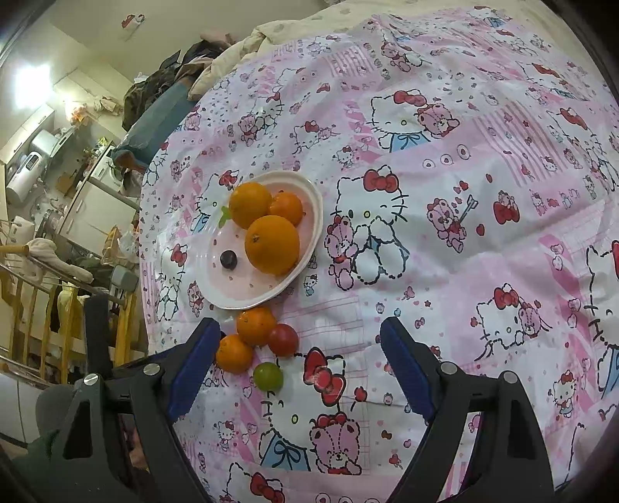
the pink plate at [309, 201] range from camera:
279 mm.
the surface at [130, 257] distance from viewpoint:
1674 mm.
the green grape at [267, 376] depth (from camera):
210 mm.
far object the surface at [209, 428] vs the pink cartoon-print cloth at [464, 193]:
The surface at [209, 428].
